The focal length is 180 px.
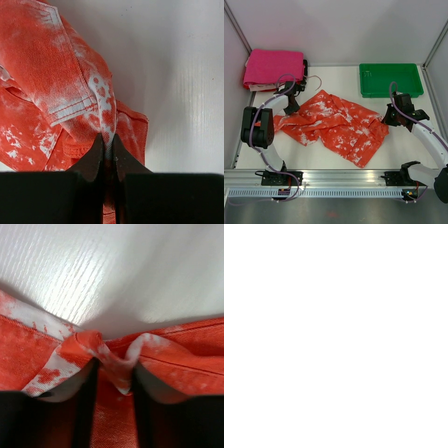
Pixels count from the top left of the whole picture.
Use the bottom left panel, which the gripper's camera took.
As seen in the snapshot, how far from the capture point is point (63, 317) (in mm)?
155

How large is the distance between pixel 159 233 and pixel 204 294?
58 mm

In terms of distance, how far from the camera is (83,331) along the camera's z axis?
0.143 metres

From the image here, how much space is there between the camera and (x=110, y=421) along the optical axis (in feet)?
0.500

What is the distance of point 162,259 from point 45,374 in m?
0.125

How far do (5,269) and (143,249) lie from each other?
0.351 feet

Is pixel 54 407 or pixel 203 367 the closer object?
pixel 54 407

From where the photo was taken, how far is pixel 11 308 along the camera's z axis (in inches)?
5.69

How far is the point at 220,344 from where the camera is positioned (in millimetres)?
157

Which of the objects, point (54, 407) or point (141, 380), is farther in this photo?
point (141, 380)

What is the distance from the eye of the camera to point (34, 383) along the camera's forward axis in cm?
14.3

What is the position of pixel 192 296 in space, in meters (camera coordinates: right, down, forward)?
(0.065, -0.032, 0.146)

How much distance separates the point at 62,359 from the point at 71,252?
81mm

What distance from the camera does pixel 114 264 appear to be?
0.455 feet

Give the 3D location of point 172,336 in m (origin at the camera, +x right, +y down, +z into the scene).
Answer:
(0.051, 0.001, 0.151)

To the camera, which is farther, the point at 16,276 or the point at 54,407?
the point at 16,276

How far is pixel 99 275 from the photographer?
0.142 metres
